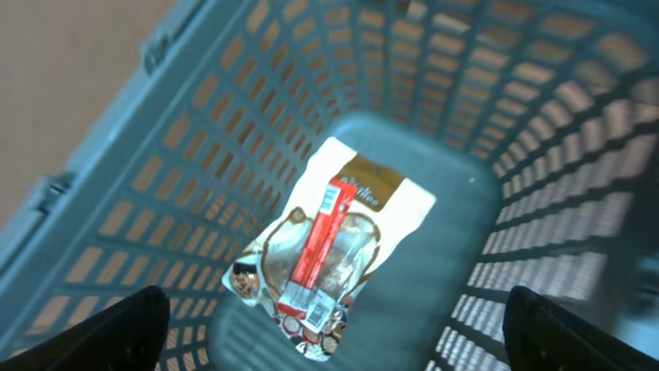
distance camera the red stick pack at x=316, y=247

Around 0.369 meters

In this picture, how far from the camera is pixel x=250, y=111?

Around 0.295 meters

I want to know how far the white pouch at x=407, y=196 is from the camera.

Around 0.392 meters

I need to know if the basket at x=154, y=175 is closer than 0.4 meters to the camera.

Yes

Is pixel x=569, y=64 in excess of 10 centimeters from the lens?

Yes

